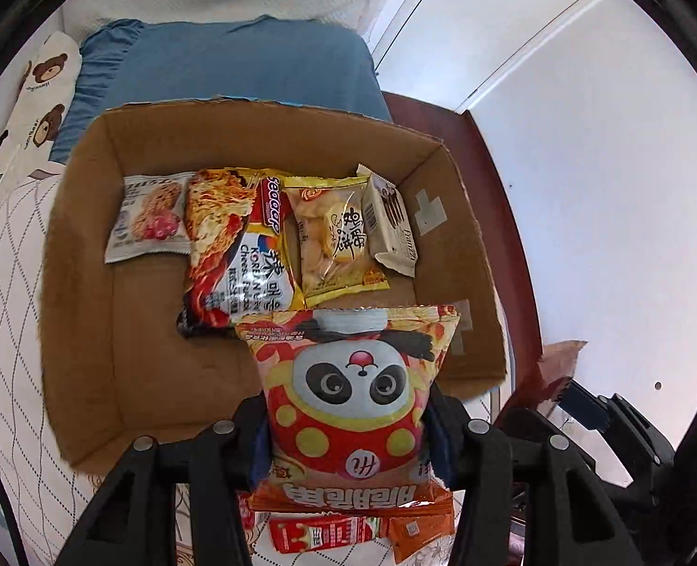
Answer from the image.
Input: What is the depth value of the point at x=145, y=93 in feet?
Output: Roughly 2.0 ft.
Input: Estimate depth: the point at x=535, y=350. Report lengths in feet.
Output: Depth: 5.1 ft.
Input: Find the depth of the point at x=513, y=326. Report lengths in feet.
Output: 5.0 ft from the camera.
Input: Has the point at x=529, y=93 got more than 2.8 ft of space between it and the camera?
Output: yes
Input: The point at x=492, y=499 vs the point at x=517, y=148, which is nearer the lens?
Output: The point at x=492, y=499, it seems.
